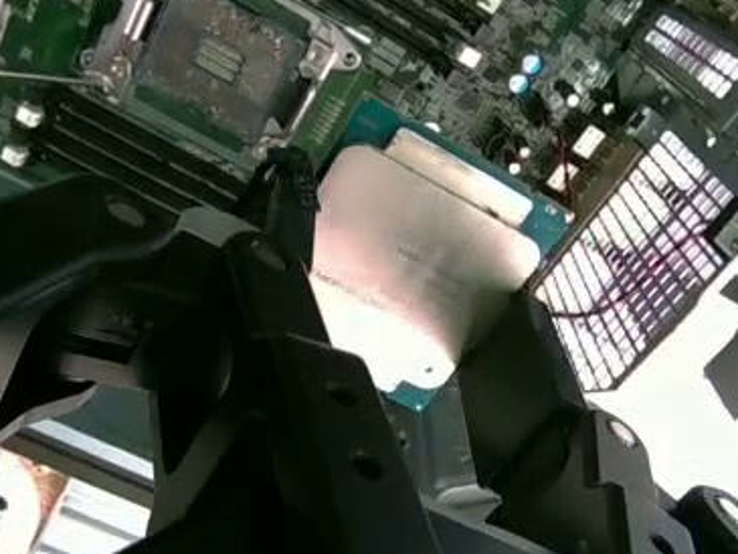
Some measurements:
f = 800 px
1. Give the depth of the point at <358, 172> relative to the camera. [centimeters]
Roughly 14.0 cm.
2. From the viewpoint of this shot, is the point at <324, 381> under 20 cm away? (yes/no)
Yes.
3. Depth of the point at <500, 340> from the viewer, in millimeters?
Roughly 151 mm.
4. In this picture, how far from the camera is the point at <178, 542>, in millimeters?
Roughly 69 mm.
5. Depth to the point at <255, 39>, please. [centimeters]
Roughly 33.6 cm.
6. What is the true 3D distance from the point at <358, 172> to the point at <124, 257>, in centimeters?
Roughly 5.3 cm.
